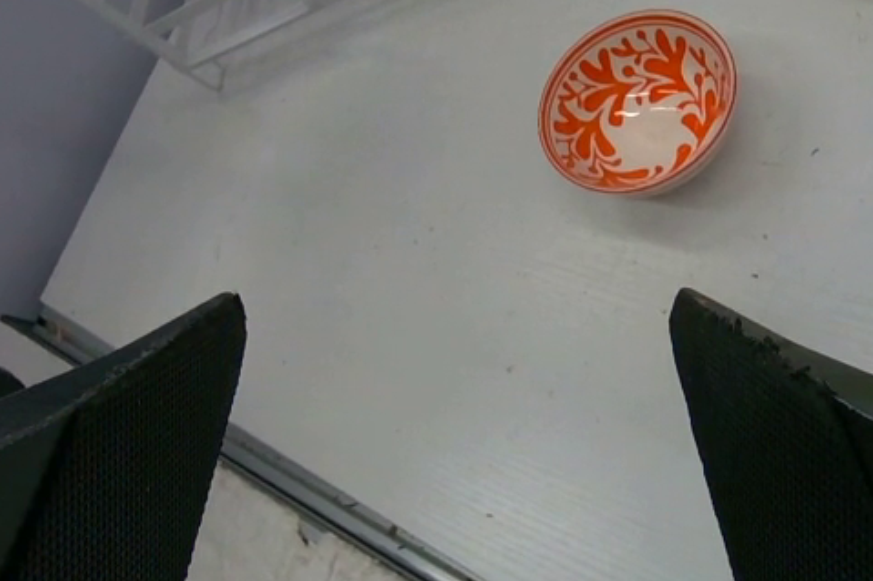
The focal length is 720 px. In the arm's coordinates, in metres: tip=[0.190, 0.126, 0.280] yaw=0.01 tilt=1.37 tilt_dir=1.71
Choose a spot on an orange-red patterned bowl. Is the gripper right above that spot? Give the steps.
Orange-red patterned bowl: pixel (638, 99)
Spot straight below the gripper: (756, 441)
Error right in the image ≈ -0.031 m
Error up in the image ≈ 0.202 m
Image right, in the arm's axes = (cos(yaw), sin(yaw)) = (cos(0.01), sin(0.01)) = (1.000, 0.010)
Image up, in the arm's axes = (-sin(yaw), cos(yaw)) = (-0.010, 1.000)
Move = error right × image right + error up × image up = -0.031 × (1.000, 0.010) + 0.202 × (-0.010, 1.000) = (-0.033, 0.202) m
Goal = tip + move = (0.190, 0.126) + (-0.033, 0.202) = (0.157, 0.328) m
Length of the move = √((-0.033)² + 0.202²) = 0.205 m
Lined up (within 0.02 m)? 0.205 ≥ 0.02, so no
